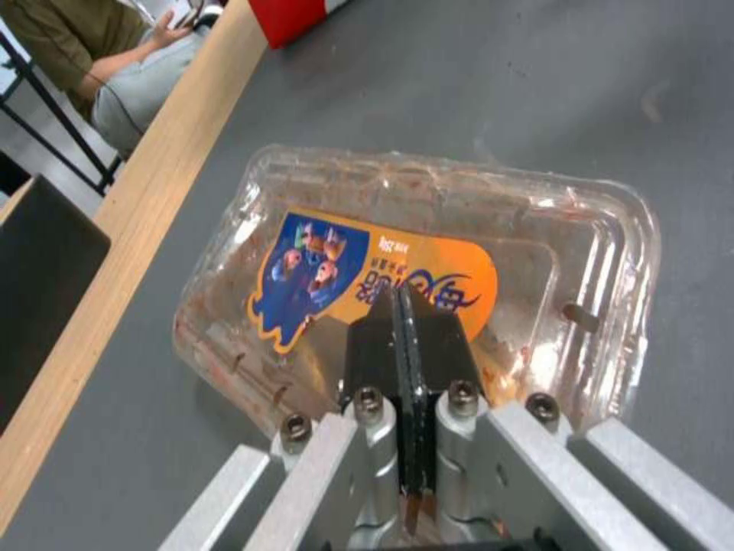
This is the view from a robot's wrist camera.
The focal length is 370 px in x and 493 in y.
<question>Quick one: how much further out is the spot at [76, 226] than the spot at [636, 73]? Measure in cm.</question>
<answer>20.1</answer>
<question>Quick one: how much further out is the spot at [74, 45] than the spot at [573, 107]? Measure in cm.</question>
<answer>102.8</answer>
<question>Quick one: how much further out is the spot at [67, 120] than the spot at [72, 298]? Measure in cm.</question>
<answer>68.0</answer>
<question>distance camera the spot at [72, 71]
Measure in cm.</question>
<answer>120.9</answer>
